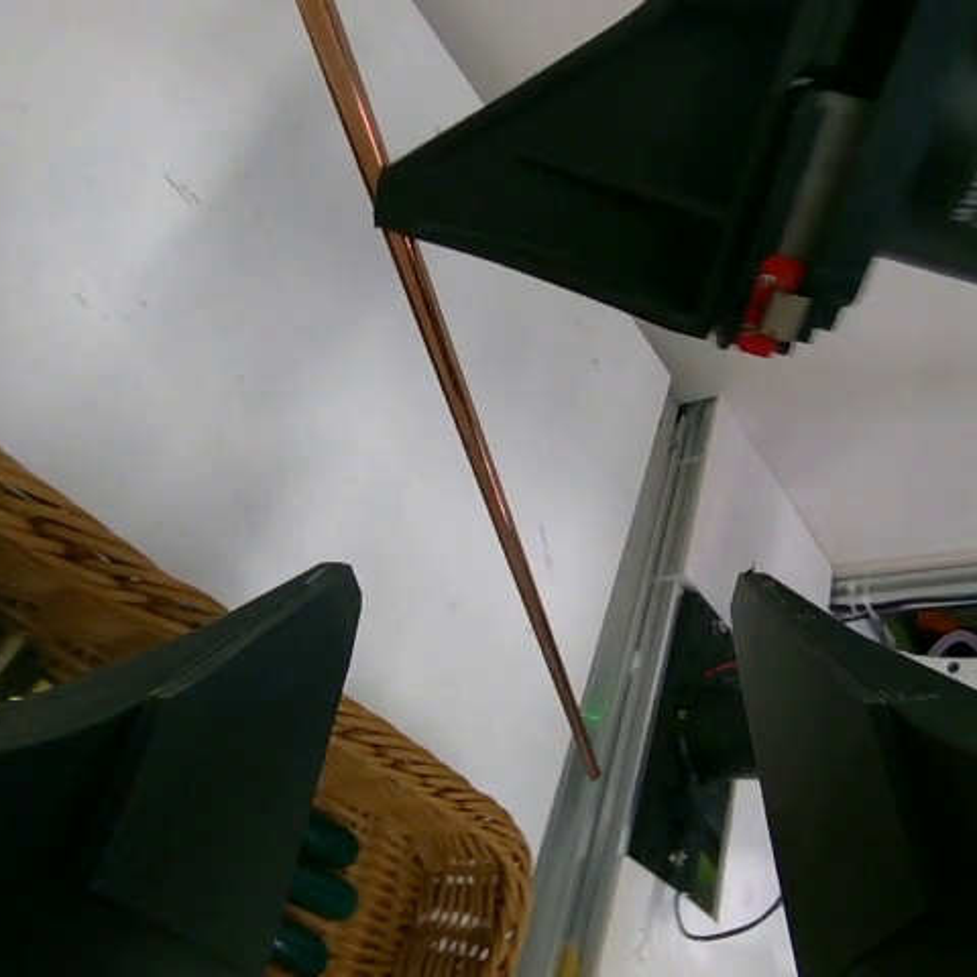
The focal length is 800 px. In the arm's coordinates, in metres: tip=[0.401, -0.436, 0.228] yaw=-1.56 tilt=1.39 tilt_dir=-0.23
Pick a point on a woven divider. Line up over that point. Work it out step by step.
Woven divider: pixel (11, 550)
Going straight down, the gripper lands at: (79, 687)
Offset right in the picture ≈ -0.045 m
Offset up in the picture ≈ 0.025 m
Picture right, in the arm's axes = (cos(yaw), sin(yaw)) = (cos(-1.56), sin(-1.56)) = (0.011, -1.000)
Picture up, in the arm's axes = (-sin(yaw), cos(yaw)) = (1.000, 0.011)
Move = offset right · picture right + offset up · picture up = -0.045 · (0.011, -1.000) + 0.025 · (1.000, 0.011) = (0.025, 0.045) m
Goal = tip + move = (0.401, -0.436) + (0.025, 0.045) = (0.426, -0.391) m
Distance to move = √(0.025² + 0.045²) = 0.051 m
Lined up already (within 0.02 m)? 0.051 ≥ 0.02, so no
